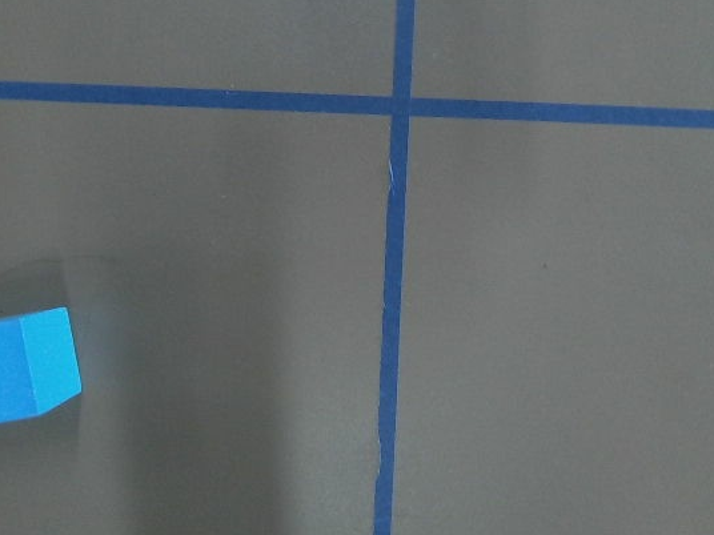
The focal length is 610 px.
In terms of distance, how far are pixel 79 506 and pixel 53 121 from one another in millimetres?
225

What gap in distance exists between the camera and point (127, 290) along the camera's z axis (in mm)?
353

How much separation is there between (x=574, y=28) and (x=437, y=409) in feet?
0.76

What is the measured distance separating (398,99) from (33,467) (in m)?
0.30

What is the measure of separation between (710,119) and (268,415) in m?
0.30

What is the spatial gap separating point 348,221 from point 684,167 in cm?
19.4

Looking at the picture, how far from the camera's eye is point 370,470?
0.36 m

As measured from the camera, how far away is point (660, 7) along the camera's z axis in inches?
13.75

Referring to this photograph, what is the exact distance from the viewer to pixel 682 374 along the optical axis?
361mm

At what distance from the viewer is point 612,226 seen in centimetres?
35.6

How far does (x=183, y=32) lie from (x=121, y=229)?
11.9 cm

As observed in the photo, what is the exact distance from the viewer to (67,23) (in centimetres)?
34.4

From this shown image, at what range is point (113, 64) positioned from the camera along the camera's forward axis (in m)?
0.35

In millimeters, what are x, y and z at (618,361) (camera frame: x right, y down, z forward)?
(150, 54, 360)

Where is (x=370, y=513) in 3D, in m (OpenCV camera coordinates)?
(0.008, 0.143, 0.363)

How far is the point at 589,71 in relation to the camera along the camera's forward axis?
1.150 feet

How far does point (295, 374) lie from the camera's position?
0.36 meters

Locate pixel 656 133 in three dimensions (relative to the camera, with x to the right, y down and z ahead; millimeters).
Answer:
(170, -76, 353)
